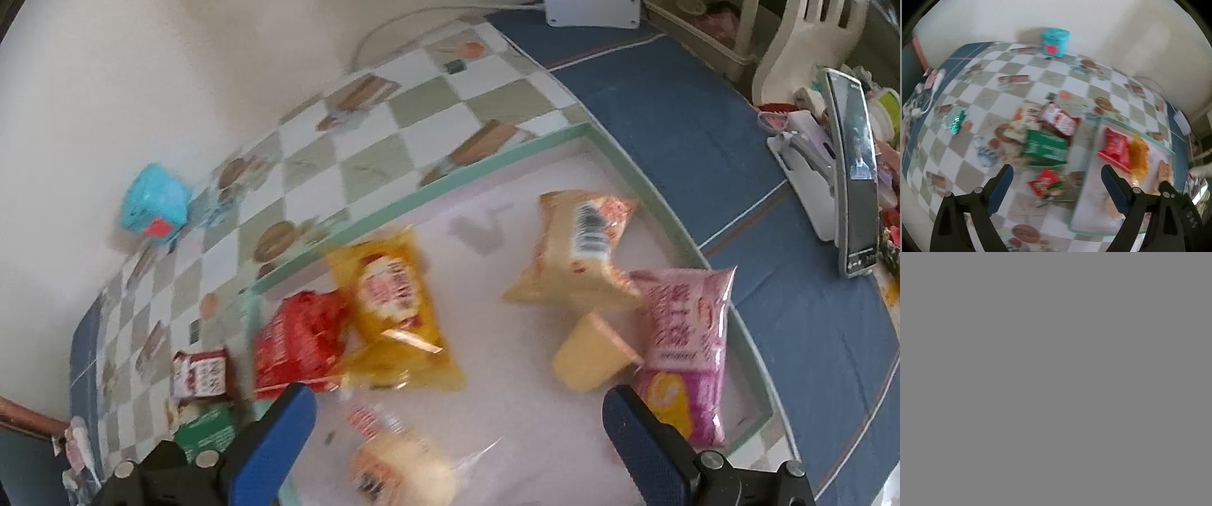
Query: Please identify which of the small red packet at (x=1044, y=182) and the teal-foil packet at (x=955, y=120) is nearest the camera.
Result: small red packet
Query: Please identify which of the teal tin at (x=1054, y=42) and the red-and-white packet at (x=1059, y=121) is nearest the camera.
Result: red-and-white packet
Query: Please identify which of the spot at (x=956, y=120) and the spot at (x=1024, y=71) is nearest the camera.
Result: spot at (x=956, y=120)
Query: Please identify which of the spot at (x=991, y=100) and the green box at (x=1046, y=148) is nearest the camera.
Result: green box at (x=1046, y=148)
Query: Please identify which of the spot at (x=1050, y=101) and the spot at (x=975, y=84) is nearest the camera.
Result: spot at (x=1050, y=101)
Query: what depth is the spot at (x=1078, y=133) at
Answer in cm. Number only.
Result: 24.5
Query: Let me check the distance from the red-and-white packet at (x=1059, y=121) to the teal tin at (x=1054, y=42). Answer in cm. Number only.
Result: 26.4
